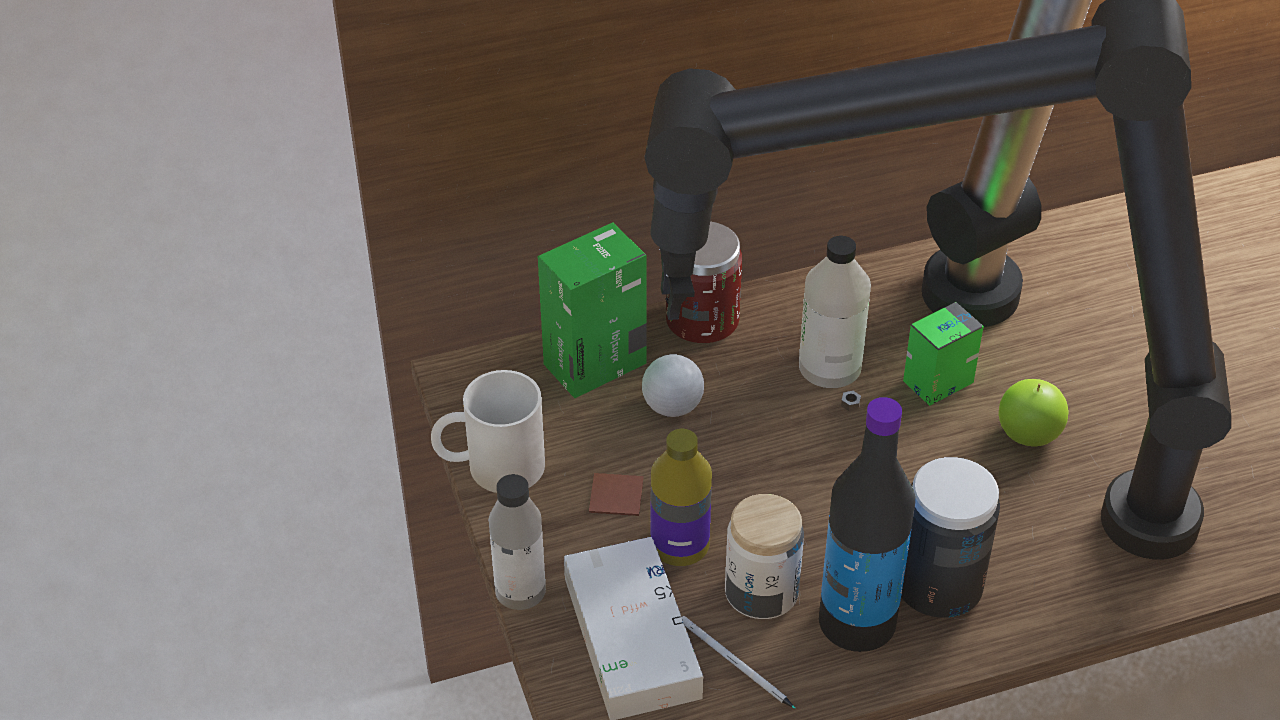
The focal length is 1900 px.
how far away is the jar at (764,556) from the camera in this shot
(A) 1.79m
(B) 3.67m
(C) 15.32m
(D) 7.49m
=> A
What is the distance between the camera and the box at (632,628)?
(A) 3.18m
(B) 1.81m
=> B
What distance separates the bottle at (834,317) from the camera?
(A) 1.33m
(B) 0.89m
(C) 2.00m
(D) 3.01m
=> C
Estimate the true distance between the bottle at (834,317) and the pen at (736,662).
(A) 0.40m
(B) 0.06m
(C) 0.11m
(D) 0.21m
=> A
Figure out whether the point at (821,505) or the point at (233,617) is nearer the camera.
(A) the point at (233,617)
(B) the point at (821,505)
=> B
